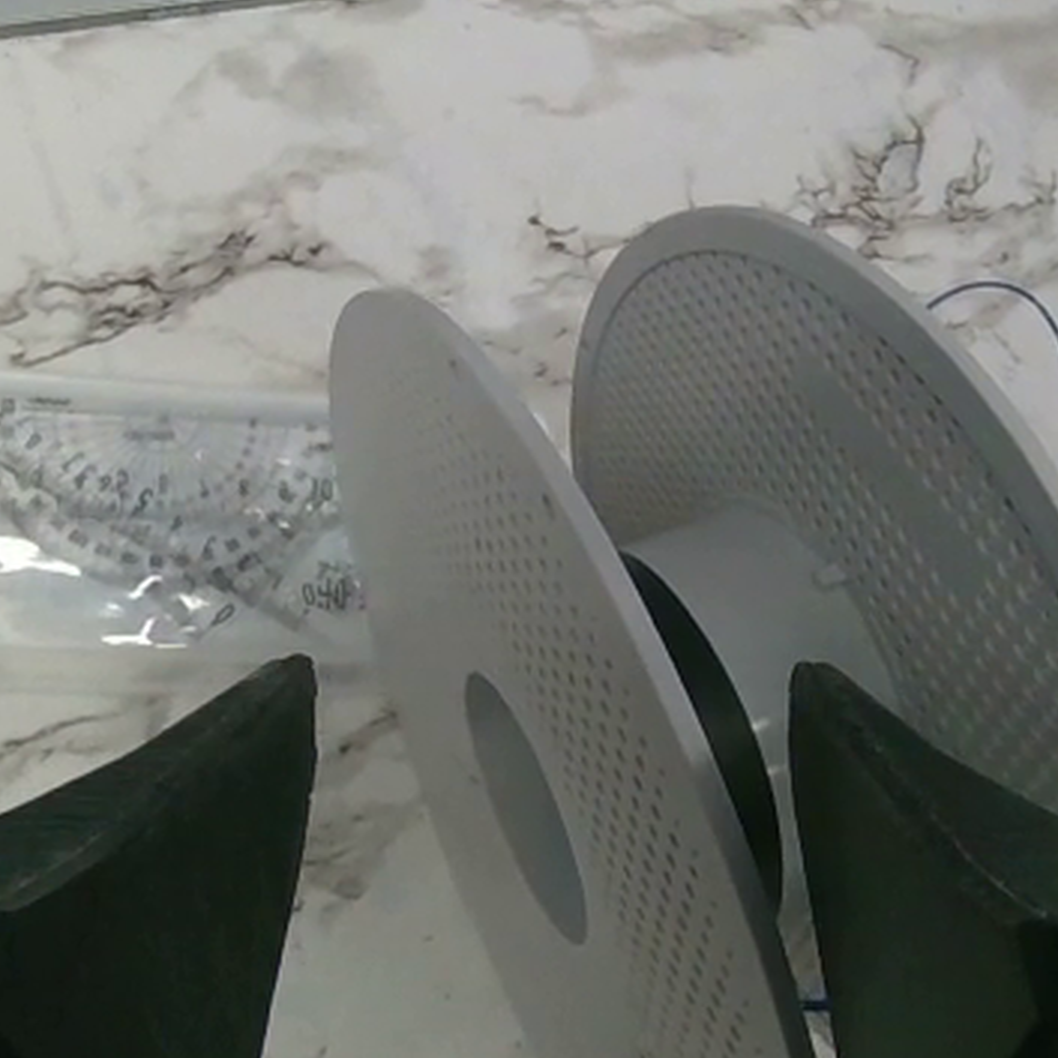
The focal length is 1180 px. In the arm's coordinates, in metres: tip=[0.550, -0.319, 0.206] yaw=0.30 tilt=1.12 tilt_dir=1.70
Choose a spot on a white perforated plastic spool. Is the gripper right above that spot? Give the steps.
White perforated plastic spool: pixel (756, 373)
Spot straight below the gripper: (354, 745)
Gap right in the picture ≈ 0.053 m
Gap up in the picture ≈ 0.064 m
Picture right, in the arm's axes = (cos(yaw), sin(yaw)) = (cos(0.30), sin(0.30)) = (0.955, 0.296)
Picture up, in the arm's axes = (-sin(yaw), cos(yaw)) = (-0.296, 0.955)
Move = gap right × picture right + gap up × picture up = 0.053 × (0.955, 0.296) + 0.064 × (-0.296, 0.955) = (0.032, 0.077) m
Goal = tip + move = (0.550, -0.319) + (0.032, 0.077) = (0.582, -0.242) m
Length of the move = √(0.032² + 0.077²) = 0.083 m
Lined up (within 0.02 m)? 0.083 ≥ 0.02, so no
